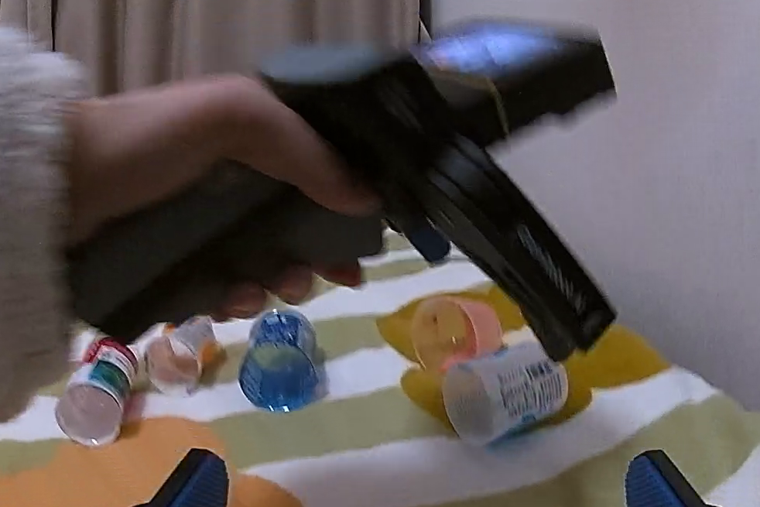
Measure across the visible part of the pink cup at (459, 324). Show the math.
Physical size ≈ 9.2 cm
Endpoints: (412, 347), (493, 309)
Size in pixels = sqrt((493 - 412)^2 + (347 - 309)^2) = 89 px
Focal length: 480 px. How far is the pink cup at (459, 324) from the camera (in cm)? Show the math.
Distance = focal length * physical size / size in pixels = 480 * 9.2 / 89 = 49.6 cm
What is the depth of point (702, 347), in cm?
55.9
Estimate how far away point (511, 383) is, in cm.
34.2
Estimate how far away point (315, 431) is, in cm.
38.3
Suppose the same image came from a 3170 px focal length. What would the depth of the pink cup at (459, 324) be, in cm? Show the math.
Distance = focal length * physical size / size in pixels = 3170 * 9.2 / 89 = 327.7 cm
